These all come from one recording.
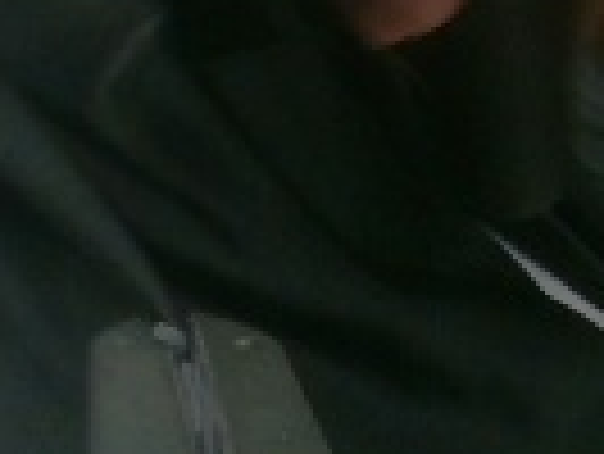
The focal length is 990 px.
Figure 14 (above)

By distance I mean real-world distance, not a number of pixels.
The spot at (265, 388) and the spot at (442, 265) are 0.121 meters apart.
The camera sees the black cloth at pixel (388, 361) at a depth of 0.194 meters.
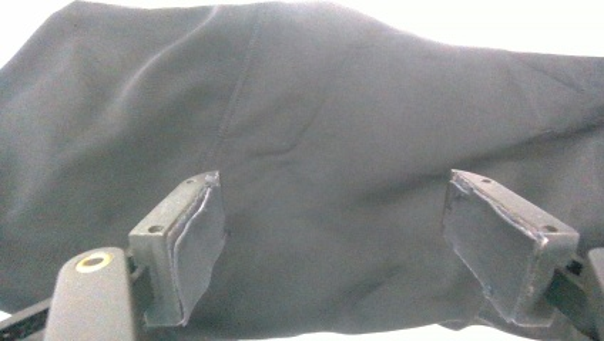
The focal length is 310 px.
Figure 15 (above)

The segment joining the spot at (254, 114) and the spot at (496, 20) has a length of 0.209 meters.
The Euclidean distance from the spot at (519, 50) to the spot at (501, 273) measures 0.220 meters.
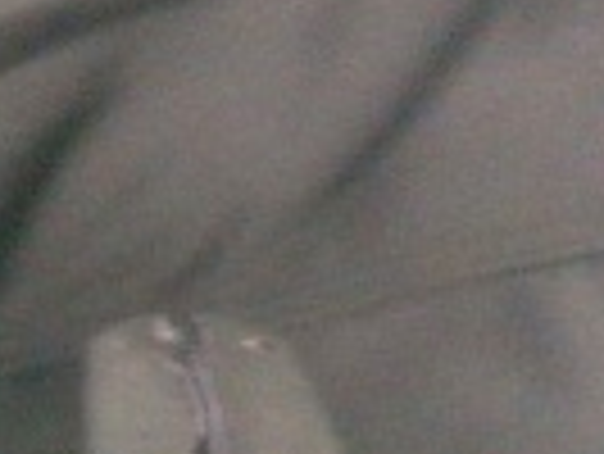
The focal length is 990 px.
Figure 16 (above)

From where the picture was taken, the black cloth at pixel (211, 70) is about 0.138 meters away.
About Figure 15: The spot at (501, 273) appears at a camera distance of 0.075 meters.
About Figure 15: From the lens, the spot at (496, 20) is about 0.240 meters away.
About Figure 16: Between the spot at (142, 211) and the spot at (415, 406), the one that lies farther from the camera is the spot at (415, 406).
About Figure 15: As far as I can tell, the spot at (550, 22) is 0.247 meters from the camera.
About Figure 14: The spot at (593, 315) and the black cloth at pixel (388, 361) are 0.055 meters apart.
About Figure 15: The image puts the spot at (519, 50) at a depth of 0.227 meters.
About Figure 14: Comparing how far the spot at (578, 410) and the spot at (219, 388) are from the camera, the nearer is the spot at (219, 388).
